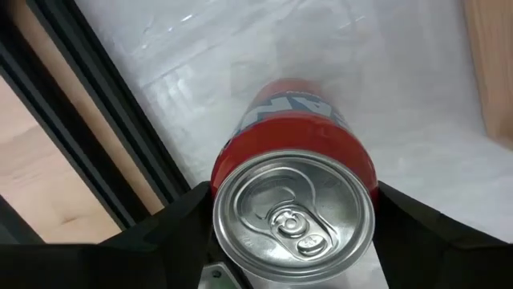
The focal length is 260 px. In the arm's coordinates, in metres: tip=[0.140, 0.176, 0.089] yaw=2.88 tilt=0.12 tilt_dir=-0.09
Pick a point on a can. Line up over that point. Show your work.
Can: at (294, 181)
Spot straight below the gripper: (282, 192)
Offset right in the image ~ 0.004 m
Offset up in the image ~ 0.018 m
Image right, in the arm's axes = (cos(yaw), sin(yaw)) = (cos(2.88), sin(2.88)) = (-0.966, 0.259)
Image up, in the arm's axes = (-sin(yaw), cos(yaw)) = (-0.259, -0.966)
Move = offset right * image right + offset up * image up = 0.004 * (-0.966, 0.259) + 0.018 * (-0.259, -0.966) = (-0.009, -0.016) m
New position = tip + move = (0.140, 0.176) + (-0.009, -0.016) = (0.131, 0.160) m
Distance to move = sqrt((-0.009)**2 + (-0.016)**2) = 0.018 m
Lined up to begin with (within 0.02 m)? 0.018 < 0.02, so yes
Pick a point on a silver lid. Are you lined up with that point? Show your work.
Silver lid: at (294, 212)
Spot straight below the gripper: (282, 192)
Offset right in the image ~ 0.004 m
Offset up in the image ~ 0.007 m, ignoring height (the point only appears below the landing spot because of the viewpoint)
Image right, in the arm's axes = (cos(yaw), sin(yaw)) = (cos(2.88), sin(2.88)) = (-0.966, 0.259)
Image up, in the arm's axes = (-sin(yaw), cos(yaw)) = (-0.259, -0.966)
Move = offset right * image right + offset up * image up = 0.004 * (-0.966, 0.259) + 0.007 * (-0.259, -0.966) = (-0.006, -0.006) m
New position = tip + move = (0.140, 0.176) + (-0.006, -0.006) = (0.134, 0.170) m
Distance to move = sqrt((-0.006)**2 + (-0.006)**2) = 0.008 m
Lined up (within 0.02 m)? 0.008 < 0.02, so yes
